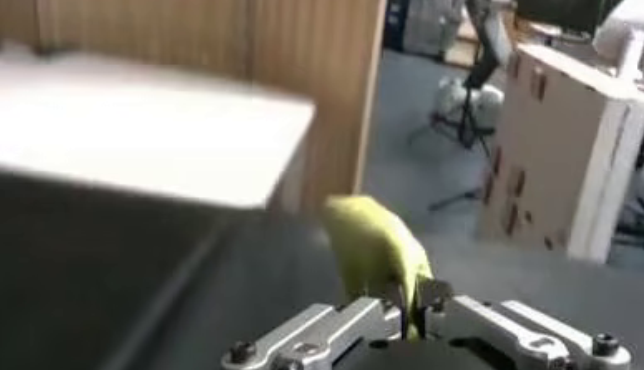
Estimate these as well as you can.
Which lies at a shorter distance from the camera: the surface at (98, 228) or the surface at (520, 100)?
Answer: surface at (98, 228)
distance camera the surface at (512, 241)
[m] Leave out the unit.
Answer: 1.77
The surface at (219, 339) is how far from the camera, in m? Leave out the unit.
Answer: 0.55
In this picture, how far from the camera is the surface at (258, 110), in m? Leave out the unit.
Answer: 1.28
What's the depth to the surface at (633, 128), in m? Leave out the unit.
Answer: 1.18
